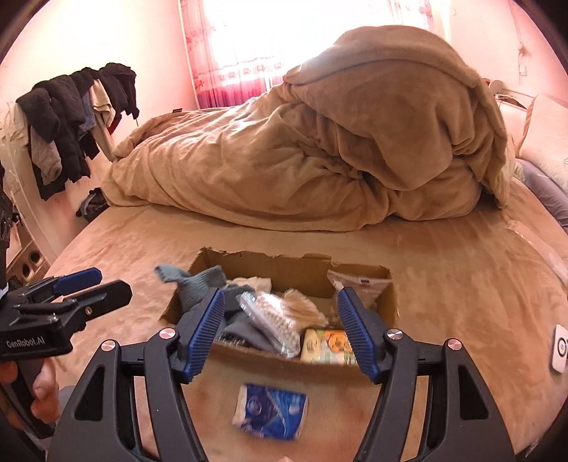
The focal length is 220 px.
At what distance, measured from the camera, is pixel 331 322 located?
241mm

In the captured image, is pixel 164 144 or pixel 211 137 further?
pixel 164 144

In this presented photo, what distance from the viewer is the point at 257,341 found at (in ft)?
0.624

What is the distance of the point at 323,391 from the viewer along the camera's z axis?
19.1cm

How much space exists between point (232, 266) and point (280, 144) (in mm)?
227

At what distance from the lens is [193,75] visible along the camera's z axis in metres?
2.215

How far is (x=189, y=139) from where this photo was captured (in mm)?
520

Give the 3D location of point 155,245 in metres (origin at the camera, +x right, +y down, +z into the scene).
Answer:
(-0.279, 0.028, 0.432)

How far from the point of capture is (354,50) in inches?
7.47

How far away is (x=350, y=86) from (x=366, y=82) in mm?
24

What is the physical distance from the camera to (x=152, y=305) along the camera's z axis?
29.8cm

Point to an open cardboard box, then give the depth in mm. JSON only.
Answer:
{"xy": [284, 269], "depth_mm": 277}

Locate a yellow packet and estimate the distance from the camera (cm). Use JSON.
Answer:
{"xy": [327, 347], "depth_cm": 20.7}

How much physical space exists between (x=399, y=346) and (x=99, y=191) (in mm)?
1955

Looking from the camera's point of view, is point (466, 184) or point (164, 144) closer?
point (466, 184)

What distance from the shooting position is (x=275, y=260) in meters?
0.274

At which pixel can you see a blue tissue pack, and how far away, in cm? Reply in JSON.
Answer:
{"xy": [269, 408], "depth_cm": 16.8}

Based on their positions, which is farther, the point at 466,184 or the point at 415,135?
the point at 466,184

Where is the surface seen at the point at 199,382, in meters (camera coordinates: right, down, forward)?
(-0.098, 0.181, 0.207)

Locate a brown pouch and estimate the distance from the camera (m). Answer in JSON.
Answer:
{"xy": [361, 284], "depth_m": 0.222}

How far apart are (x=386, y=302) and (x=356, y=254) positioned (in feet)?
0.443
